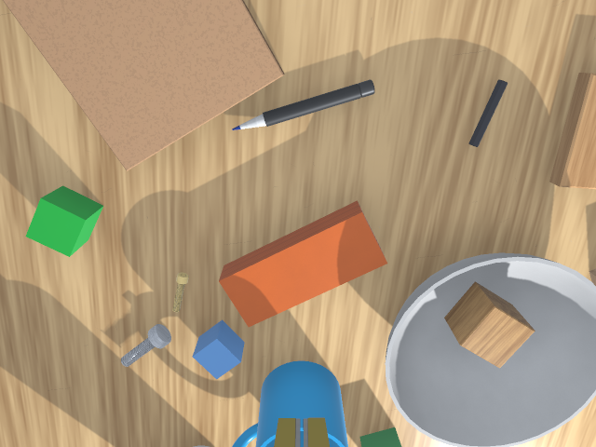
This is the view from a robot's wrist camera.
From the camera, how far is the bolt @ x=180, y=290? 369 mm
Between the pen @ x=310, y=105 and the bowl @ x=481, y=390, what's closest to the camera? the pen
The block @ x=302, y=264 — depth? 340 mm
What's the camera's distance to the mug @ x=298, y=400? 356 mm
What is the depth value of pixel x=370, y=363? 405 mm
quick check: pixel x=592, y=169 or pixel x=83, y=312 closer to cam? pixel x=592, y=169
